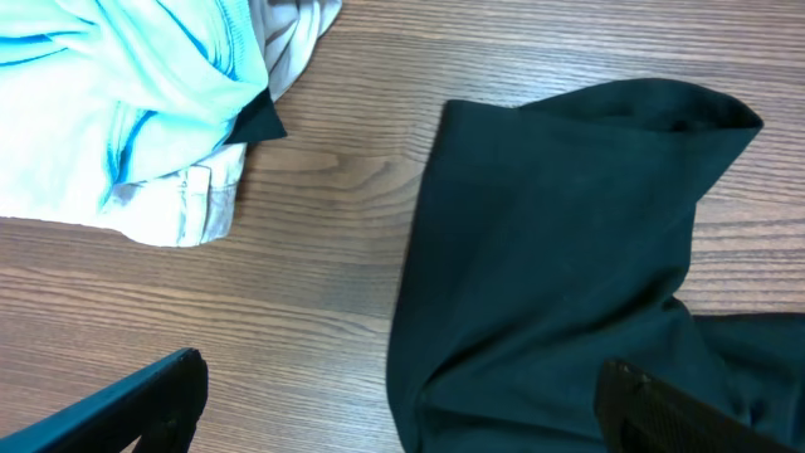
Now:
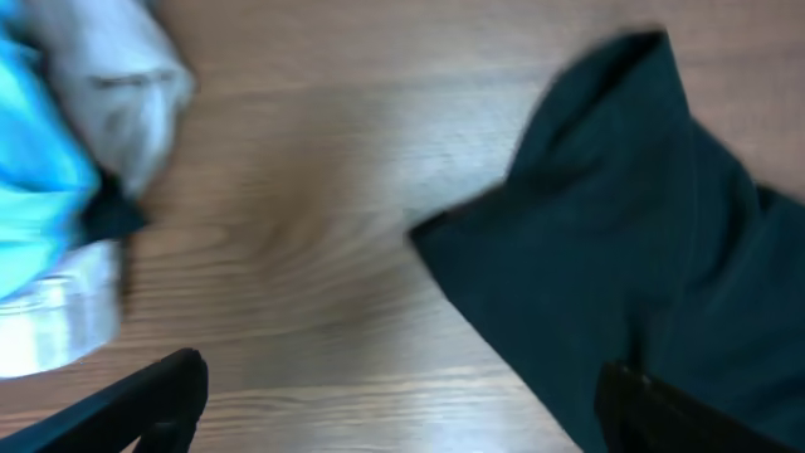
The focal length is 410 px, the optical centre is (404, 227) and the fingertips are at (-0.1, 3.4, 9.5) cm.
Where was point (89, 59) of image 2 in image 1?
out of view
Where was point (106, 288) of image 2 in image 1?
[234, 188]
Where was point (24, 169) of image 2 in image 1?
[232, 59]
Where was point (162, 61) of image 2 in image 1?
out of view
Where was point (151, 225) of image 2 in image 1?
[279, 140]
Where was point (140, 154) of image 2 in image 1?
[285, 71]
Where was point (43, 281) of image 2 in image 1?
[192, 167]
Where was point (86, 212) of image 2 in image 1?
[245, 112]
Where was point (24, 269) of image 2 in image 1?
[193, 151]
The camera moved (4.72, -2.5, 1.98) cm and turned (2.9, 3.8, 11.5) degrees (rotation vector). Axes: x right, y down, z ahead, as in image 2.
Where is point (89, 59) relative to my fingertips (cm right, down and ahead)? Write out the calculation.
In image 1: out of view, so can't triangulate
Estimated depth ≈ 21.2 cm
Right of the camera ≈ -16.5 cm
Down from the camera ≈ -8.8 cm
Offset = (right, down, depth) - fingertips = (-16.5, -8.8, 21.2) - (-0.1, 3.4, 9.5) = (-16.4, -12.2, 11.7) cm
Would the fingertips close on that exact spot? no
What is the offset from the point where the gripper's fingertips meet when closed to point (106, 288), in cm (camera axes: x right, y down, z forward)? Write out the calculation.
In image 1: (234, 188)
Lens distortion: small
Corrected for the turn = (234, 188) rotated by (-2.9, -3.8, -11.5) degrees = (199, 246)
Disparity in x = 199 - 106 = 93 px
Pixels from centre = 199 - 404 = -205 px
Depth = (focal length · move right - pixels from centre · move ahead) / disparity = (410 · 4.72 - (-205) · 1.98) / 93 = (1935.2 - (-405.9)) / 93 = 2341.1 / 93 = 25.2 cm
Right of the camera ≈ -18.5 cm
Down from the camera ≈ 3.8 cm
Offset = (right, down, depth) - fingertips = (-18.5, 3.8, 25.2) - (-0.1, 3.4, 9.5) = (-18.4, 0.4, 15.7) cm
Would the fingertips close on that exact spot? no
